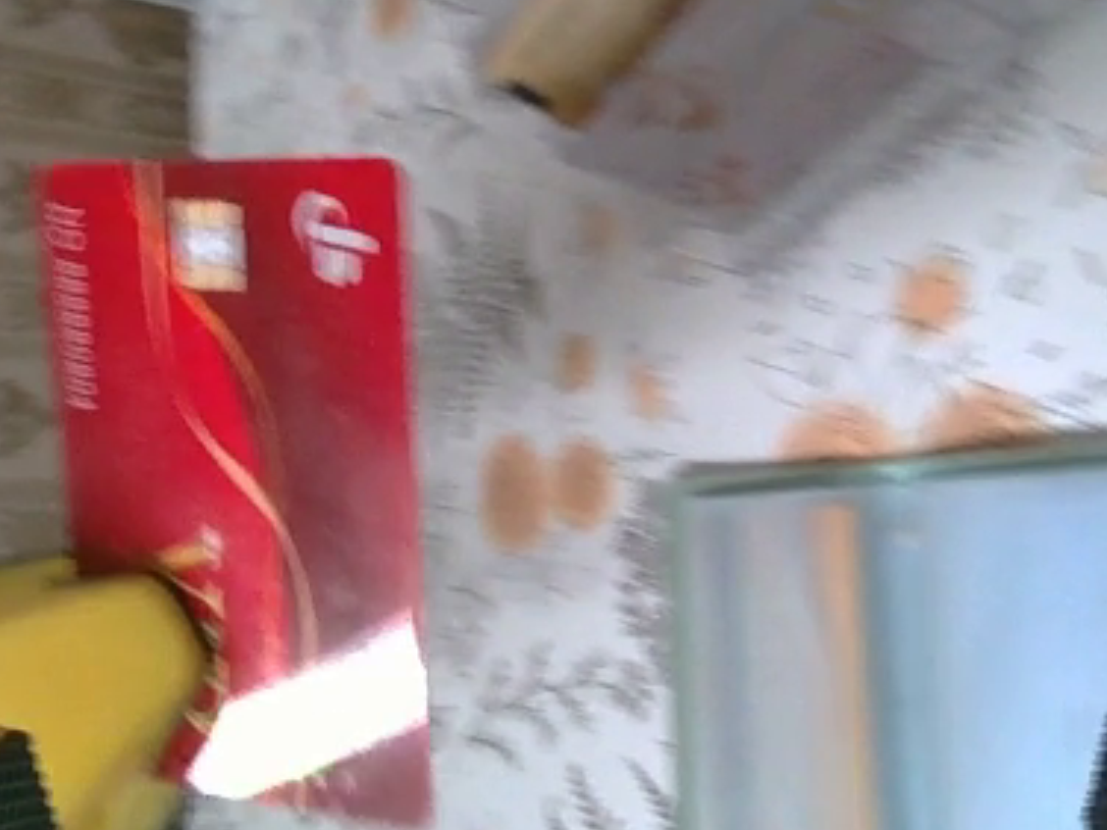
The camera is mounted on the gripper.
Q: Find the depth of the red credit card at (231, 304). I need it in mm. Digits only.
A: 142
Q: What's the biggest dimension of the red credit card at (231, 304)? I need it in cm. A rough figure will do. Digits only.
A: 8
